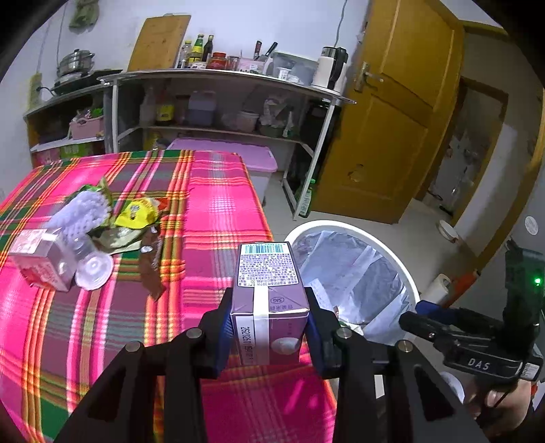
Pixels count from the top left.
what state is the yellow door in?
open
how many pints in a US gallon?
8 pints
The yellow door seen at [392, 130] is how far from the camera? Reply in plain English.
Estimated at 0.984 m.
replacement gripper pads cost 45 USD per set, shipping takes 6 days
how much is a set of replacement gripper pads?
A set of replacement gripper pads costs 45 USD.
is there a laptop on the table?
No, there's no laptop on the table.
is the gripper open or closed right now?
closed on a carton
